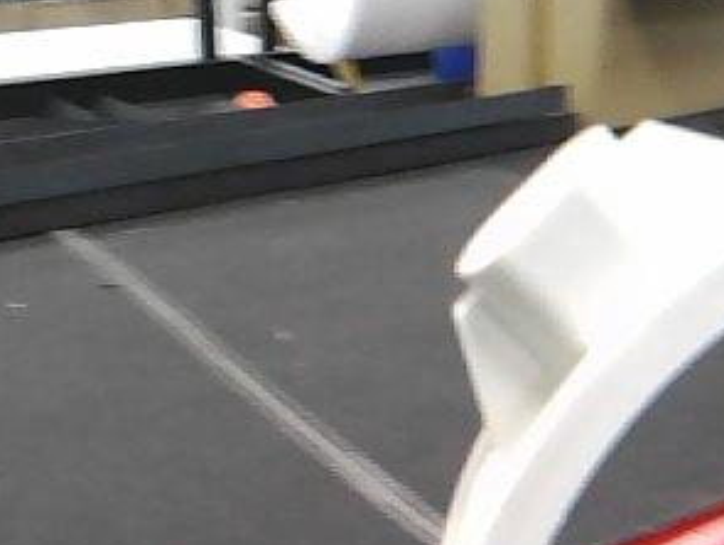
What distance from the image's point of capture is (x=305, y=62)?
7.470ft

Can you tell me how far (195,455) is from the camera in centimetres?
91.1

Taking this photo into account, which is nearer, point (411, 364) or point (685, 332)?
point (685, 332)

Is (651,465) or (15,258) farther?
(15,258)

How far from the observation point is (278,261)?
1306 mm

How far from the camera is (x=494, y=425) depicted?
137mm

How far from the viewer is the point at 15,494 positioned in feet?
2.86

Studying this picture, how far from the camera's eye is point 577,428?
11.9cm

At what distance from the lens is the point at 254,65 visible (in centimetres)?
228.7

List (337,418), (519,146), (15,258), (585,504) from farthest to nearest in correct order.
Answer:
(519,146)
(15,258)
(337,418)
(585,504)

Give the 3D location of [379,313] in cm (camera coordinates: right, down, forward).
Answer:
(1.6, 3.9, 115.3)

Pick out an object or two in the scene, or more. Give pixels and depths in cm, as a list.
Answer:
- white curved PVC pipe (658, 286): 11.5 cm

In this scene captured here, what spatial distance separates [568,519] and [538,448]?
0.70m

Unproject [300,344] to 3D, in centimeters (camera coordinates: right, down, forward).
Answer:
(-5.5, 6.5, 109.3)

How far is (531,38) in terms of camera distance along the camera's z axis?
1.81m

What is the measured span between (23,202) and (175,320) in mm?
352

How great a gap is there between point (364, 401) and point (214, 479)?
156mm

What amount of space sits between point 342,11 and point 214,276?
88.8cm
